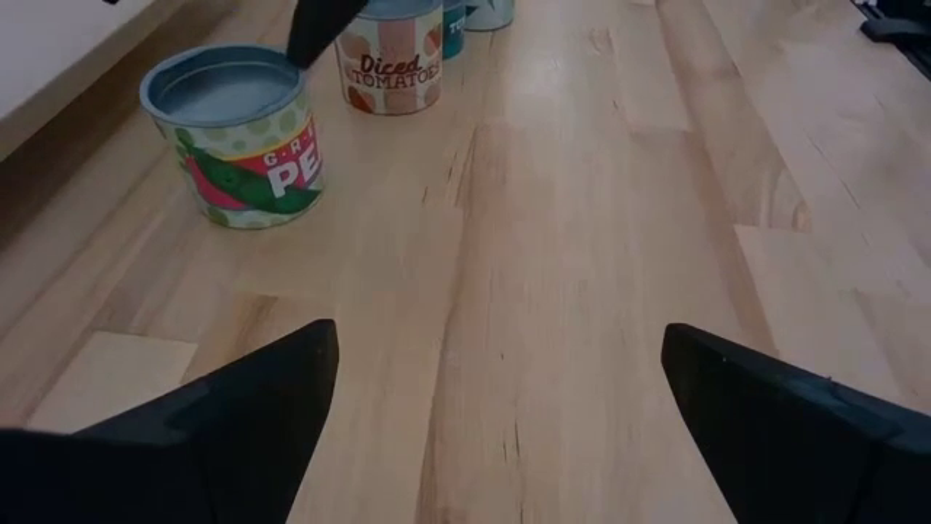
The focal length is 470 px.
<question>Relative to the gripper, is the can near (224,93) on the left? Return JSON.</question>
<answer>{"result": true}</answer>
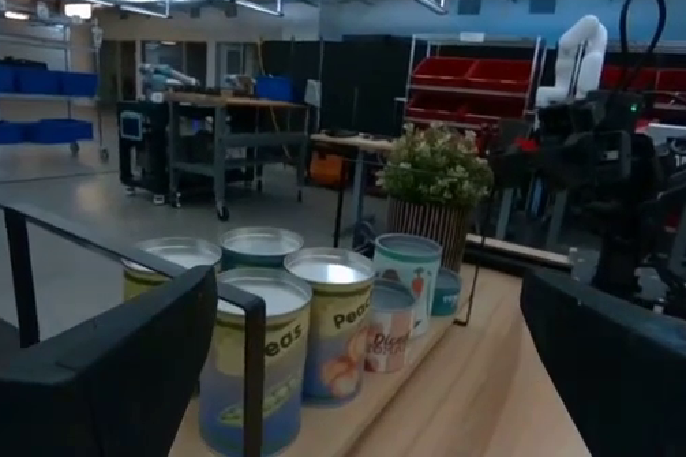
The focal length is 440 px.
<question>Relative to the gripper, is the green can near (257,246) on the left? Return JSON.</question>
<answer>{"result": true}</answer>
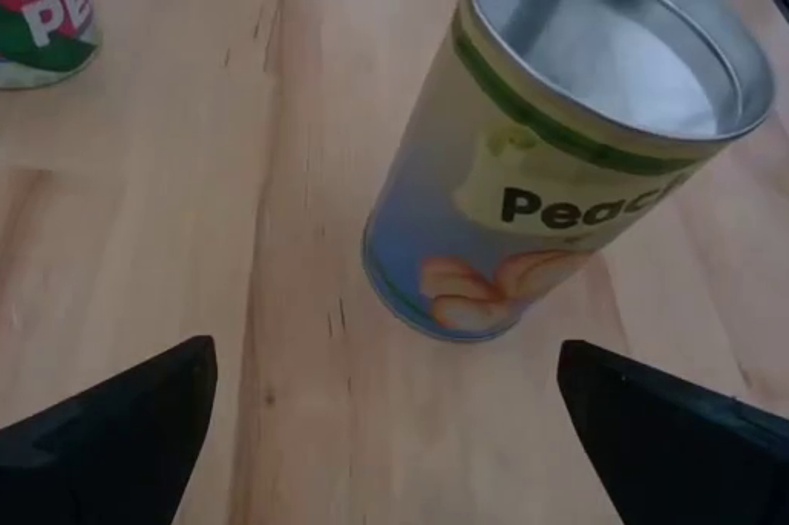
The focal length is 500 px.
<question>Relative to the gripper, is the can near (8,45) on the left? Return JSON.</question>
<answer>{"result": true}</answer>
